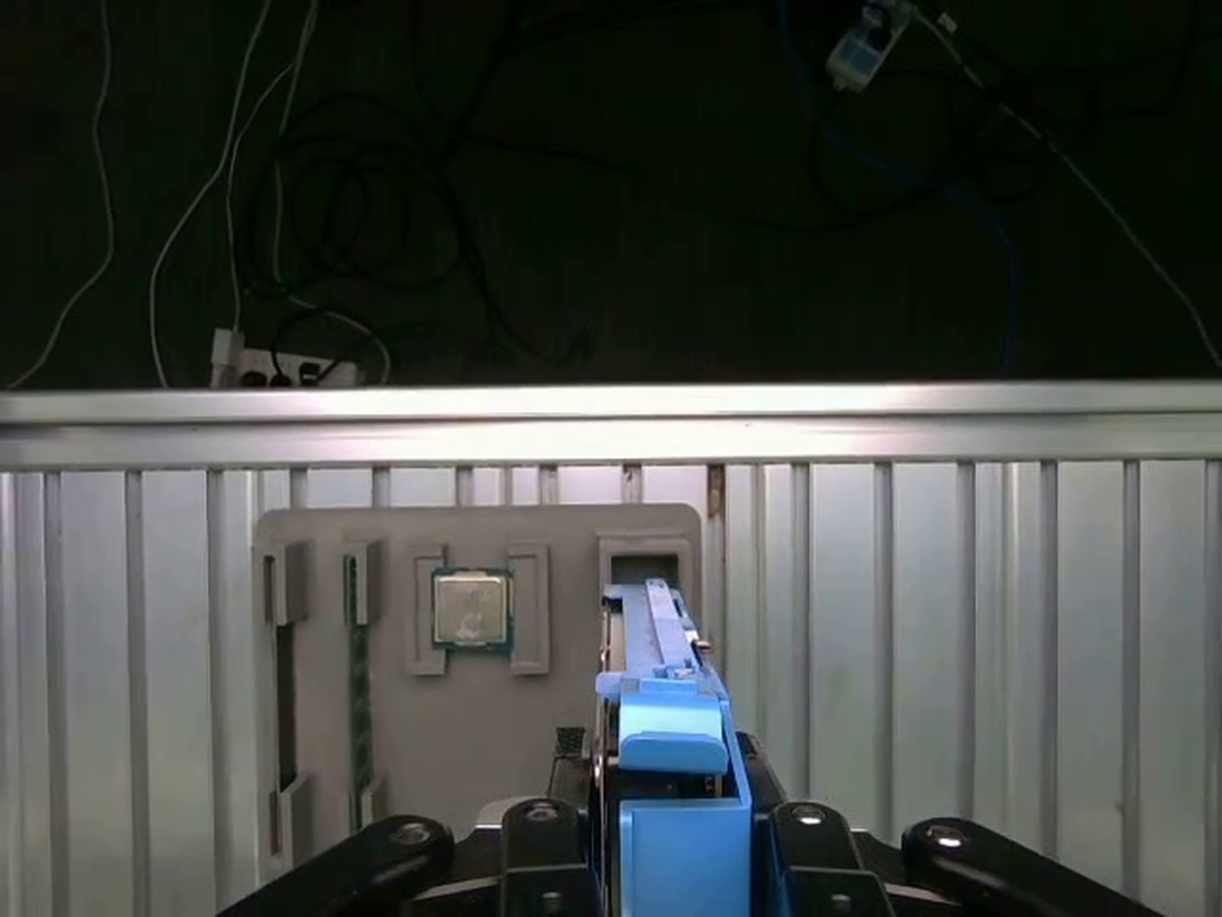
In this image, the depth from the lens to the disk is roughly sixteen centimetres.
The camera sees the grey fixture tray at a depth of thirty-five centimetres.
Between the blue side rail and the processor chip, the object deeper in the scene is the processor chip.
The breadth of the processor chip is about four centimetres.
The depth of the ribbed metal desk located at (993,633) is thirty-six centimetres.
